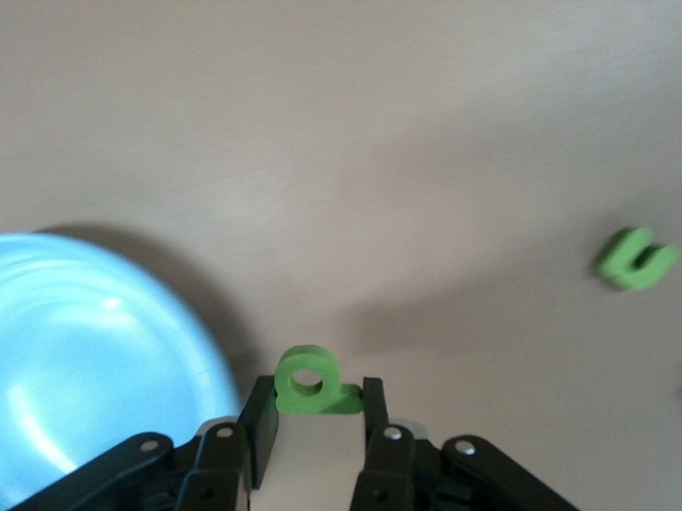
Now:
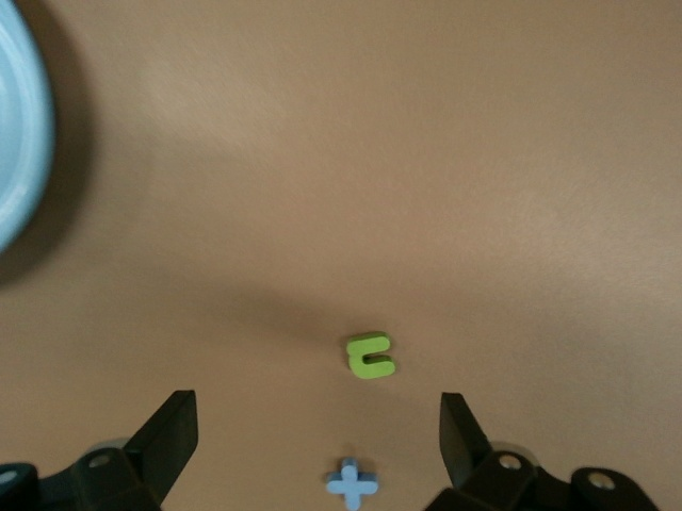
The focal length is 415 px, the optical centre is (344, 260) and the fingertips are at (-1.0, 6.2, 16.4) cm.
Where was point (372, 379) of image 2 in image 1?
[663, 278]
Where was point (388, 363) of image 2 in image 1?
[665, 250]
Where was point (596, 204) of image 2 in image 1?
out of view
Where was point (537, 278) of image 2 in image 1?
out of view
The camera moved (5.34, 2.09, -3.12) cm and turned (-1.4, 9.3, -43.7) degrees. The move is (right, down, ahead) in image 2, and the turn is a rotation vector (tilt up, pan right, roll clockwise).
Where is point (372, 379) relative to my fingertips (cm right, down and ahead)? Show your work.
Match in image 1: (663, 278)
Lens distortion: small
Corrected for the turn = (663, 278) rotated by (1.4, -9.3, 43.7) degrees = (486, 439)
Parallax in x = 486 - 372 = 114 px
Pixels from centre = 486 - 344 = 142 px
Depth = (focal length × move right - pixels from centre × move ahead) / parallax = (415 × 5.34 - 142 × (-3.12)) / 114 = (2216.1 - (-443.04)) / 114 = 2659.14 / 114 = 23.3 cm
Right of the camera = (x - centre x) × depth / focal length = (372 - 344) × 23.3 / 415 = 1.6 cm
Down from the camera = (y - centre y) × depth / focal length = (379 - 260) × 23.3 / 415 = 6.7 cm
From the fingertips = (right, down, depth) - fingertips = (1.6, 6.7, 23.3) - (-1.0, 6.2, 16.4) = (2.6, 0.5, 6.9) cm
Between the fingers? no
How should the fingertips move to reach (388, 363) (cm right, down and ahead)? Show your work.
Match in image 1: (665, 250)
Lens distortion: small
Corrected for the turn = (665, 250) rotated by (1.4, -9.3, 43.7) degrees = (505, 422)
Parallax in x = 505 - 388 = 117 px
Pixels from centre = 505 - 344 = 161 px
Depth = (focal length × move right - pixels from centre × move ahead) / parallax = (415 × 5.34 - 161 × (-3.12)) / 117 = (2216.1 - (-502.32)) / 117 = 2718.42 / 117 = 23.2 cm
Right of the camera = (x - centre x) × depth / focal length = (388 - 344) × 23.2 / 415 = 2.5 cm
Down from the camera = (y - centre y) × depth / focal length = (363 - 260) × 23.2 / 415 = 5.8 cm
From the fingertips = (right, down, depth) - fingertips = (2.5, 5.8, 23.2) - (-1.0, 6.2, 16.4) = (3.5, -0.4, 6.8) cm
Between the fingers? no
